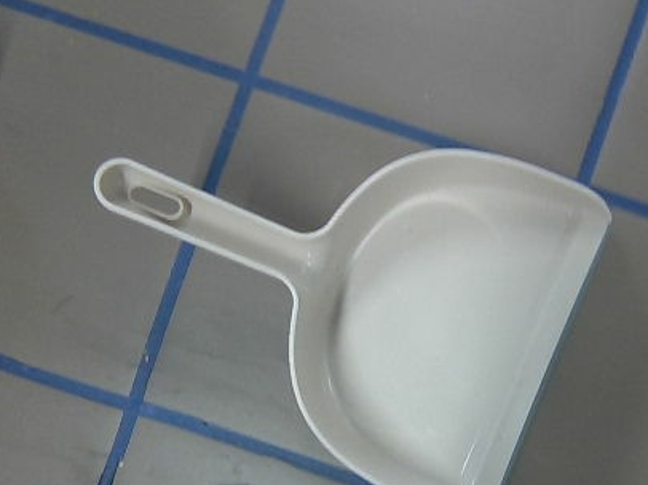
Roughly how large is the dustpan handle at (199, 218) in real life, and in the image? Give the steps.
Physical size ≈ 15.6 cm
Edges: (96, 175), (311, 266)
Size in the image = √((311 - 96)² + (266 - 175)²) = 233 px
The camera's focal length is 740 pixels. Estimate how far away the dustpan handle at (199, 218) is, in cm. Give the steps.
Depth = focal length · physical size / size in the image = 740 · 15.6 / 233 = 49.5 cm
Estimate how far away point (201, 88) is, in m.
0.524
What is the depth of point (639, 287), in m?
0.509
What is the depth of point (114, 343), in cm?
50.3
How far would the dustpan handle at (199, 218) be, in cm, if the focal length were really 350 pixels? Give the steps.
Depth = focal length · physical size / size in the image = 350 · 15.6 / 233 = 23.4 cm
